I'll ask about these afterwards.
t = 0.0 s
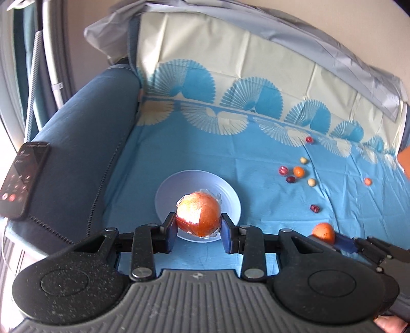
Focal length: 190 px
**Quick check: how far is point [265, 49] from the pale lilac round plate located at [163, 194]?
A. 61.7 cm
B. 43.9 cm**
A

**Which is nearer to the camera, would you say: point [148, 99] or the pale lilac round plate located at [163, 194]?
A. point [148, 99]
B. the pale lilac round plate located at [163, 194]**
B

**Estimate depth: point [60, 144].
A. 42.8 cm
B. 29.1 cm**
B

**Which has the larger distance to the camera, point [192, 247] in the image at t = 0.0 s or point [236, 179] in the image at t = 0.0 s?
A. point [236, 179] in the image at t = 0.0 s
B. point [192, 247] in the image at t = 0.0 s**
A

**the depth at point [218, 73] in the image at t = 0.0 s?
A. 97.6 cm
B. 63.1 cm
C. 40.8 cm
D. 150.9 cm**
B

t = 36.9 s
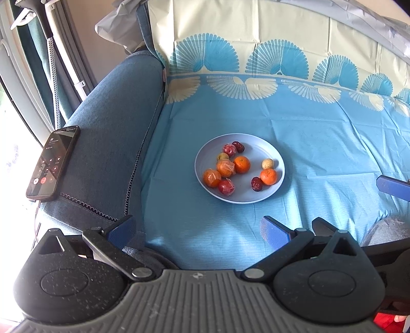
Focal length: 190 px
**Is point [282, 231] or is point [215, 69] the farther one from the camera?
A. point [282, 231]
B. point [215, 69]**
B

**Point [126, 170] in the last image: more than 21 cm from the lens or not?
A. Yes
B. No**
A

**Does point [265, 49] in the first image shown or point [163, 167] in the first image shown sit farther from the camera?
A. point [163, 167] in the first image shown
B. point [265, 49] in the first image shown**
B

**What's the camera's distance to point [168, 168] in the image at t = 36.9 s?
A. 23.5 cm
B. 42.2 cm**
B

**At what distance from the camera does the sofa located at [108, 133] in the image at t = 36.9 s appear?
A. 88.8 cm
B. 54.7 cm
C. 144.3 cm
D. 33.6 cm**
D

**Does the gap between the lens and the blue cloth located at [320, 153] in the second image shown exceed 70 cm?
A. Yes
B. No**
B

